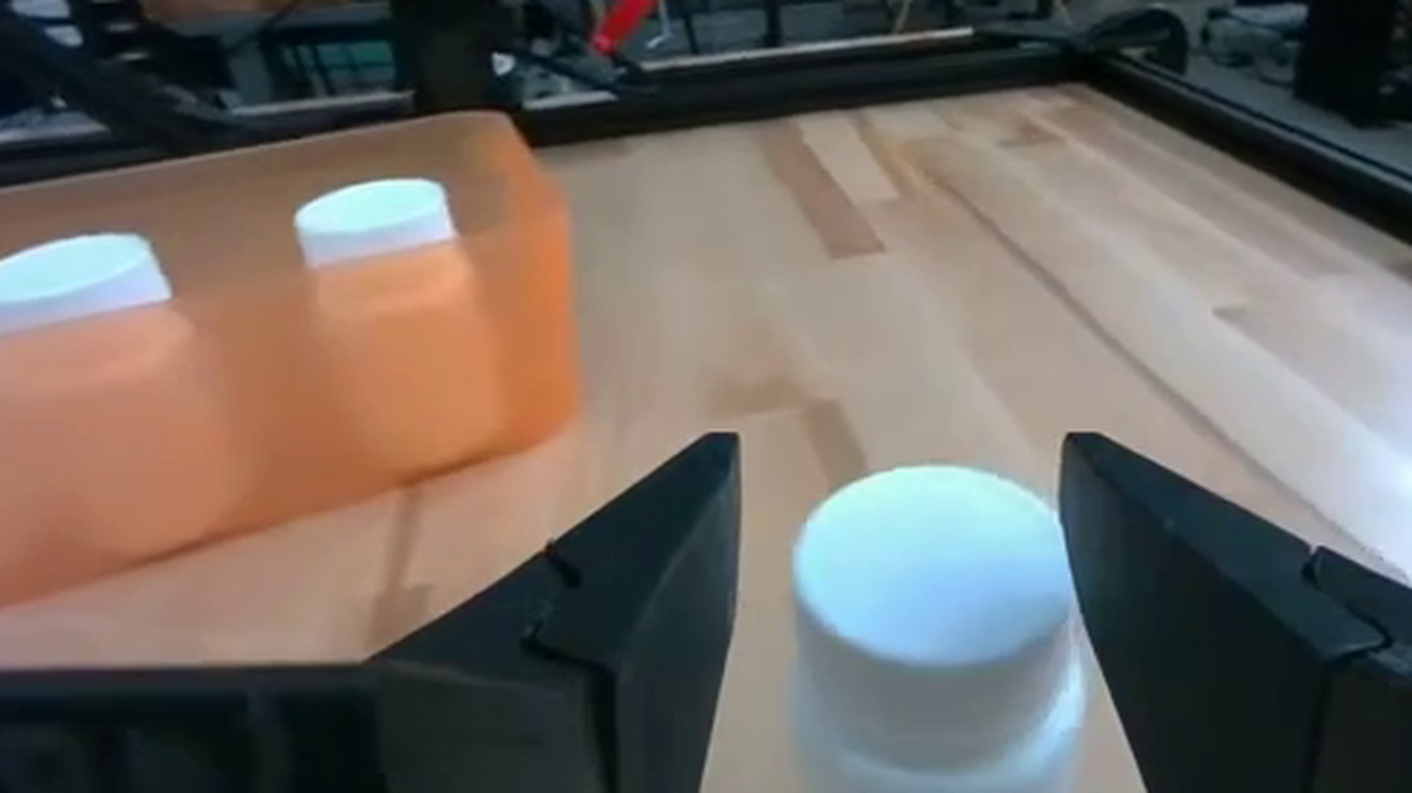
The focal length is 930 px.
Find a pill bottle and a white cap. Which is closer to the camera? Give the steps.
Pill bottle: at (103, 373), depth ≈ 20.7 cm
White cap: at (379, 217), depth ≈ 22.9 cm
Compare the depths: 20.7 < 22.9
Answer: pill bottle
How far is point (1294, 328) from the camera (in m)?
0.294
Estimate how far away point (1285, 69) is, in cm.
340.2
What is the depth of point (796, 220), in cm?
40.0
